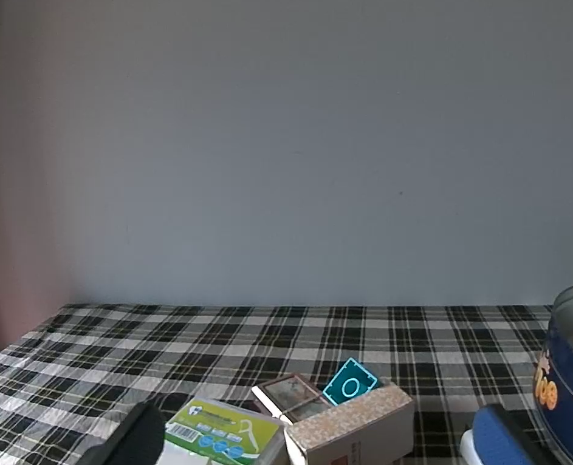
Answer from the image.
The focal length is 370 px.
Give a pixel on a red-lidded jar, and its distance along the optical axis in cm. I don't see any red-lidded jar in this image.
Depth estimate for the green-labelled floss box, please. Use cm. about 19.8 cm
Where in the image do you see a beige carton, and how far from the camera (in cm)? (352,444), 17.1 cm
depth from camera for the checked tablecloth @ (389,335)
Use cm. about 35.2 cm
